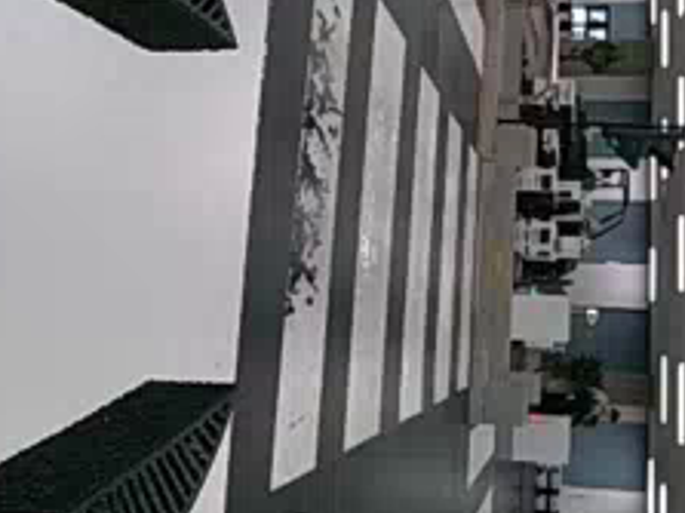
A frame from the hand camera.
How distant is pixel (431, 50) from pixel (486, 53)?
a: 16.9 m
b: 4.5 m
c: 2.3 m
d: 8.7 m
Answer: c
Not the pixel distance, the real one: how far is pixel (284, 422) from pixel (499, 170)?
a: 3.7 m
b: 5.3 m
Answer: b
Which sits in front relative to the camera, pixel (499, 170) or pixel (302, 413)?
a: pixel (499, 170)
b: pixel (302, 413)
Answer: b
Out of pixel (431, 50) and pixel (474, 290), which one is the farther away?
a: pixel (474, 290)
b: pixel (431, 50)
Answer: a
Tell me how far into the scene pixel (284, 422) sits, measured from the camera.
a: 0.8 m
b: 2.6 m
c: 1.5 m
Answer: b
